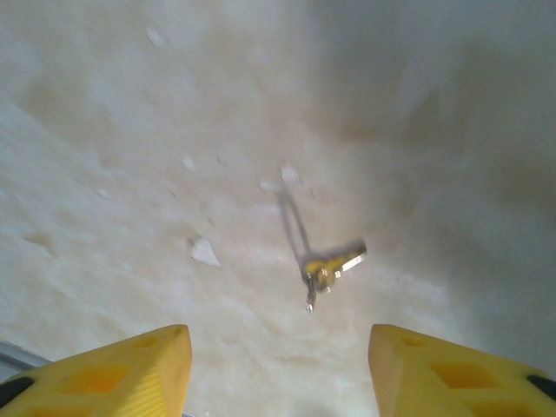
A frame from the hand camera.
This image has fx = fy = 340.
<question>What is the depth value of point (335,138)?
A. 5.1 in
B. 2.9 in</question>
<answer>A. 5.1 in</answer>
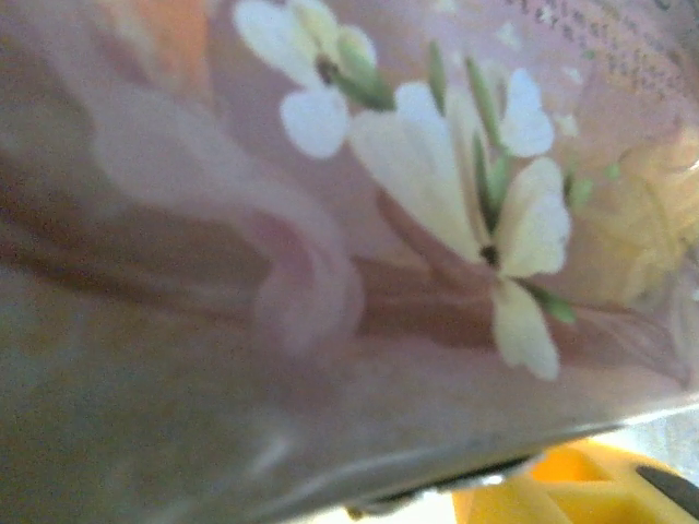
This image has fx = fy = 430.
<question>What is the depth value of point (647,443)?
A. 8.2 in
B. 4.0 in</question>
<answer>A. 8.2 in</answer>
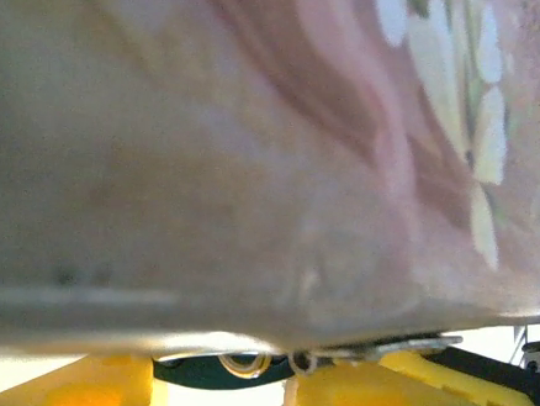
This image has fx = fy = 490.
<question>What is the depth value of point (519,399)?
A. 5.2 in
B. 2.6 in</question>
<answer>A. 5.2 in</answer>
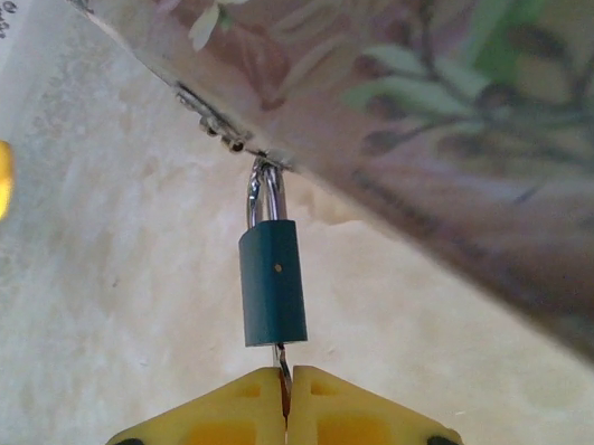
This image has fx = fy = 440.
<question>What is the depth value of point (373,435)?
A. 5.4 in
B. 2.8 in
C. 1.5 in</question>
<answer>B. 2.8 in</answer>
